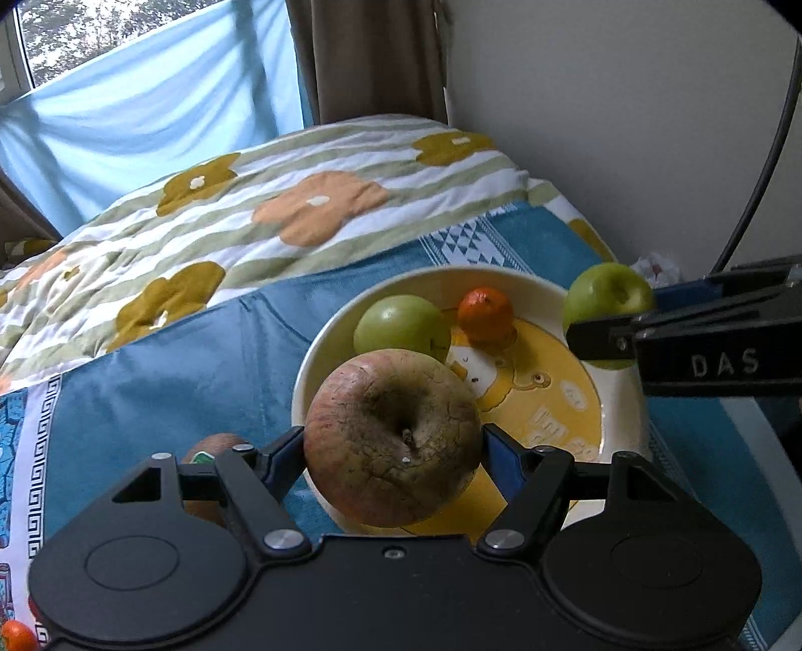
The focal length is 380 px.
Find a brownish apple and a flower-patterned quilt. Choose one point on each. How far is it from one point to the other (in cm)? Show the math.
Brownish apple: pixel (394, 425), depth ≈ 12.5 cm
Flower-patterned quilt: pixel (332, 195), depth ≈ 76.4 cm
Offset in the image plane ≈ 38.6 cm
Depth offset = 76.4 − 12.5 = 63.9 cm
Total distance = √(offset in the image plane² + depth offset²) = √(38.6² + 63.9²) = 74.7 cm
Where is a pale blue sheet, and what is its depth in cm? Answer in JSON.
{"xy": [204, 86], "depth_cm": 101.0}
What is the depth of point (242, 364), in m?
0.26
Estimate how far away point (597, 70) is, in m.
0.57
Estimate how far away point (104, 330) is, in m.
0.60
